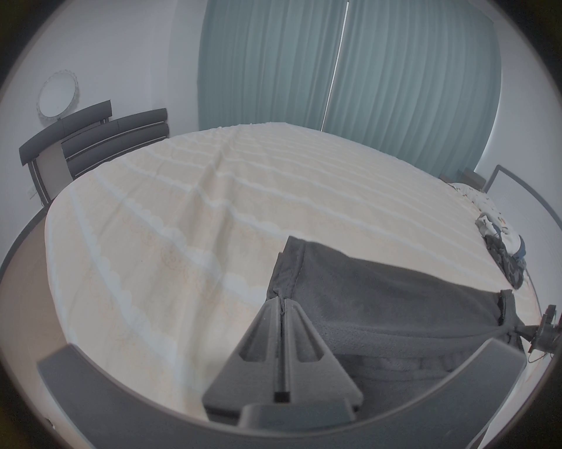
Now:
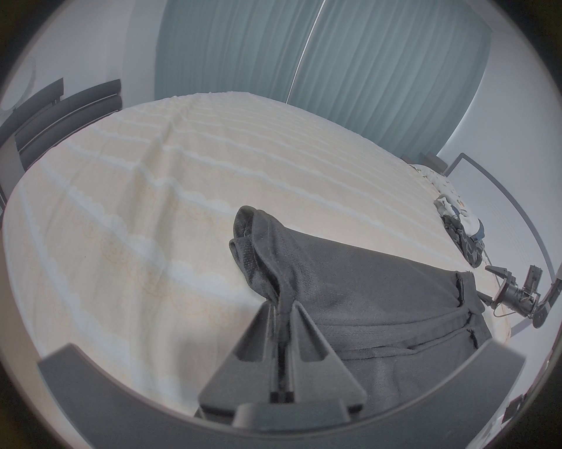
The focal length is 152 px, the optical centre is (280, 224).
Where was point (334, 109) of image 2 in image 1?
[368, 133]
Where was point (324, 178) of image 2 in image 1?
[364, 203]
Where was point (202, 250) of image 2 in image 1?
[254, 266]
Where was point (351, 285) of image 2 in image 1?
[393, 307]
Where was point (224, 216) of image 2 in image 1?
[275, 237]
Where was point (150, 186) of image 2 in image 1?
[207, 206]
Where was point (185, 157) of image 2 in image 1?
[236, 183]
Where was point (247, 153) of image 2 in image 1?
[292, 180]
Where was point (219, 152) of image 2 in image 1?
[267, 180]
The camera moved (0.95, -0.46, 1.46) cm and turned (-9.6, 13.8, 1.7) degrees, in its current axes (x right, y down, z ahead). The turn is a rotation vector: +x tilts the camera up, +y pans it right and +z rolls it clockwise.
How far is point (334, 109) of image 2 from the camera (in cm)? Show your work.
Same point in image 1: (368, 133)
Lens distortion: too large to triangulate
Depth ≈ 115.3 cm
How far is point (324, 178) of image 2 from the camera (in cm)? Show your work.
Same point in image 1: (364, 203)
Lens distortion: too large to triangulate
Depth ≈ 25.9 cm
